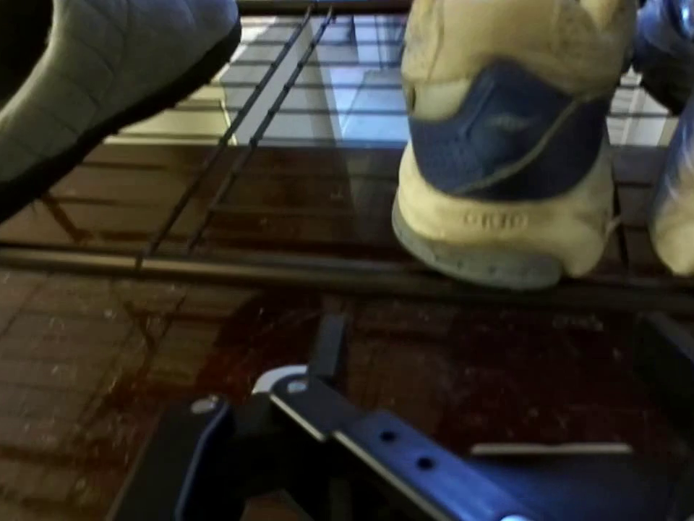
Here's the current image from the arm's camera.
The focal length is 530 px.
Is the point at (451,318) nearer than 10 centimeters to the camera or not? Nope.
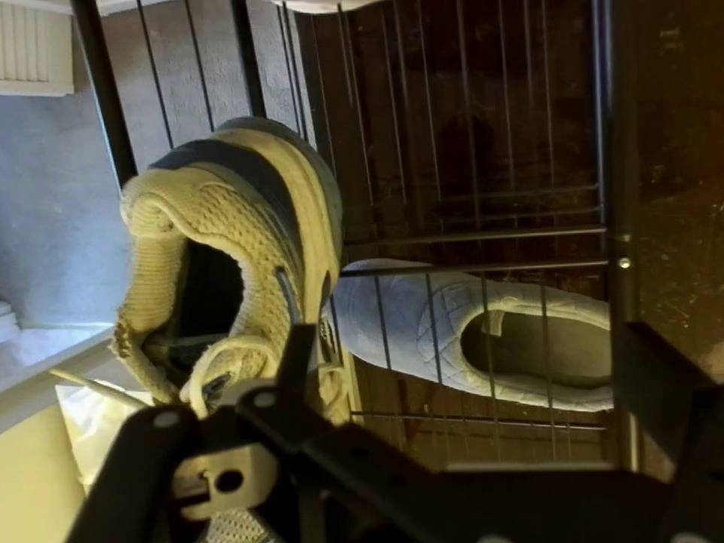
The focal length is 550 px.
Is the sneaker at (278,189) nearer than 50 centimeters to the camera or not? Yep.
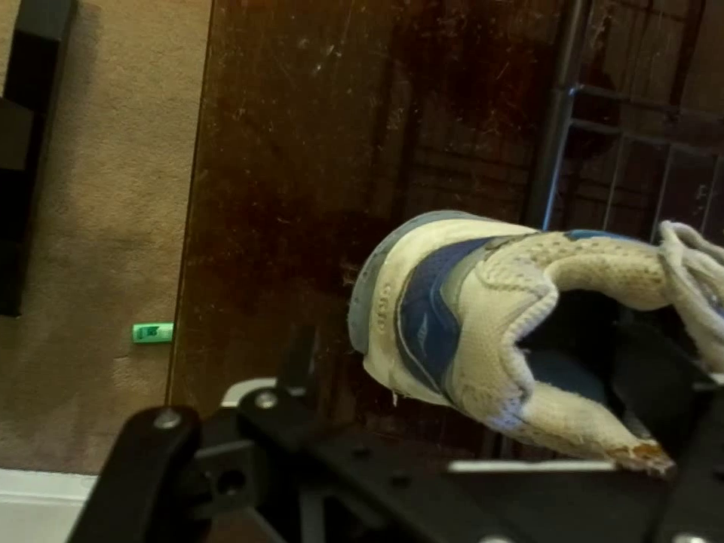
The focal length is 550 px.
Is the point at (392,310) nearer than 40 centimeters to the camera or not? Yep.
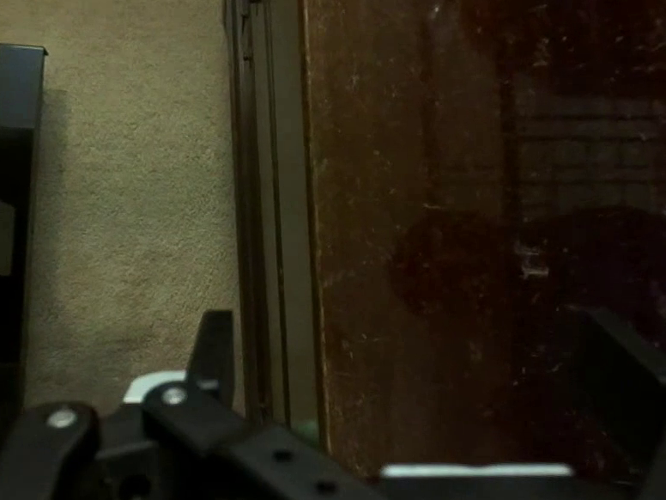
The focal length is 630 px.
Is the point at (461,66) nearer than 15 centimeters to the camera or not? Nope.
